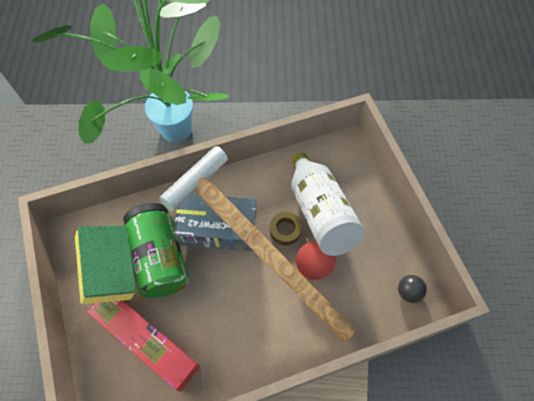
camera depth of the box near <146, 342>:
26.4 in
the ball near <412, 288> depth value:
27.5 in
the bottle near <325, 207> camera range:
27.0 in
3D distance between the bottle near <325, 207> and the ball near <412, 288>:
7.0 in
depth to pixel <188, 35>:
75.7 in
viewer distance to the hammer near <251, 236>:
26.0 in
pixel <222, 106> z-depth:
35.5 in
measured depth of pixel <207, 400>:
26.5 in
